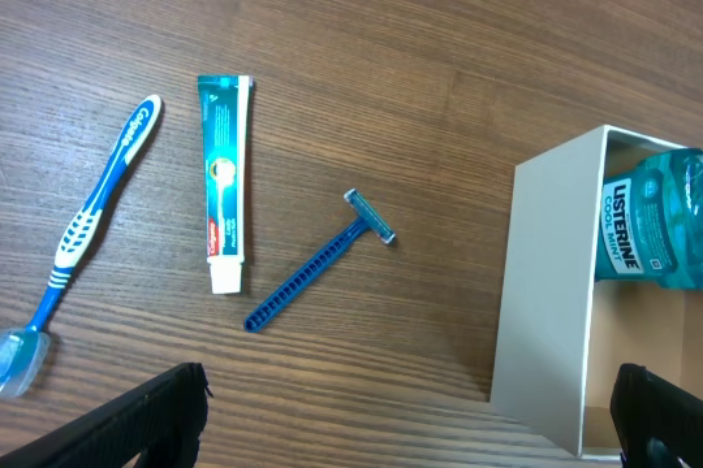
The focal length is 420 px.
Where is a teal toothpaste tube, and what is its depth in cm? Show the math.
Pixel: (221, 89)
Endpoints: (225, 76), (225, 293)
Span in the image = 293 − 76 = 217 px
Real span ≈ 14.2 cm
Distance from the camera = focal length × real span / span in the image = 420 × 14.2 / 217 = 27.5 cm
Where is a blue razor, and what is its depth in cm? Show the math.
Pixel: (369, 221)
Endpoints: (254, 332), (375, 211)
Span in the image = √((375 − 254)² + (332 − 211)²) = 171 px
Real span ≈ 11.0 cm
Distance from the camera = focal length × real span / span in the image = 420 × 11.0 / 171 = 27.0 cm
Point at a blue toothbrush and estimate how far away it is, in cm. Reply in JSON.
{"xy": [22, 343], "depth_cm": 22.8}
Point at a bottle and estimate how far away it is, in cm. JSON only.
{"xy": [681, 213], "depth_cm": 21.6}
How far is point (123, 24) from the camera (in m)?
0.27
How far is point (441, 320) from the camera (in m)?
0.31
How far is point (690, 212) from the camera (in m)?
0.21
